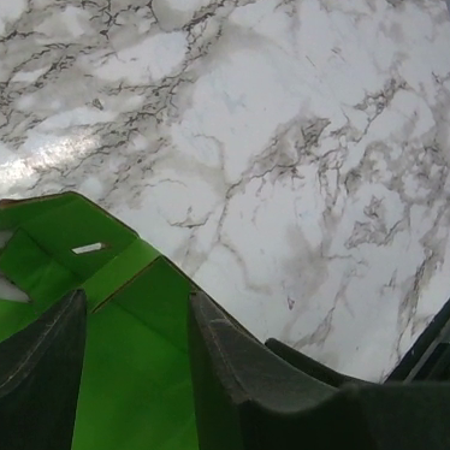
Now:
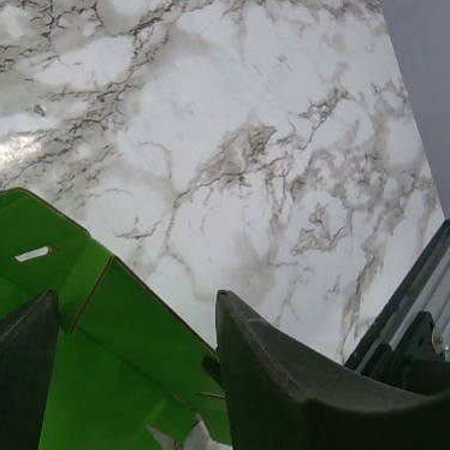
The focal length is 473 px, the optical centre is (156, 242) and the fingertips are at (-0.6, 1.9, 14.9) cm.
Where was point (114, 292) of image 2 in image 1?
[162, 285]
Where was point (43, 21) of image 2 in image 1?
[102, 19]
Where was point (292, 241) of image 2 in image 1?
[346, 234]
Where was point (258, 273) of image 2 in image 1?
[310, 265]
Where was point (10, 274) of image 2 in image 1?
[68, 265]
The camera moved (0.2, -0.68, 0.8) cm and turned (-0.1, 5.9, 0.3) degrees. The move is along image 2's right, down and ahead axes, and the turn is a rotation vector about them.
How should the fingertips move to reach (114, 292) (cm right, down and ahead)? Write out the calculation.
In image 1: (162, 285)
Lens distortion: small
With the camera's turn undone = (162, 285) rotated by (0.1, -5.9, -0.3) degrees = (113, 284)
Shift in y = 284 - 292 = -8 px, too small to triangulate
Estimated depth ≈ 17.2 cm
Right of the camera = (x - centre x) × depth / focal length = (114 - 156) × 17.2 / 473 = -1.5 cm
Down from the camera = (y - centre y) × depth / focal length = (292 - 242) × 17.2 / 473 = 1.8 cm
From the fingertips = (right, down, depth) - fingertips = (-1.5, 1.8, 17.2) - (-0.6, 1.9, 14.9) = (-0.9, -0.1, 2.3) cm
Between the fingers? no
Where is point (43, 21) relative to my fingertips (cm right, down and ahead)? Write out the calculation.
In image 1: (102, 19)
Lens distortion: small
With the camera's turn undone = (102, 19) rotated by (0.1, -5.9, -0.3) degrees = (51, 15)
Shift in x = 51 - 43 = 8 px, too small to triangulate
Estimated depth ≈ 25.0 cm
Right of the camera = (x - centre x) × depth / focal length = (43 - 156) × 25.0 / 473 = -6.0 cm
Down from the camera = (y - centre y) × depth / focal length = (21 - 242) × 25.0 / 473 = -11.7 cm
From the fingertips = (right, down, depth) - fingertips = (-6.0, -11.7, 25.0) - (-0.6, 1.9, 14.9) = (-5.4, -13.6, 10.1) cm
Between the fingers? no
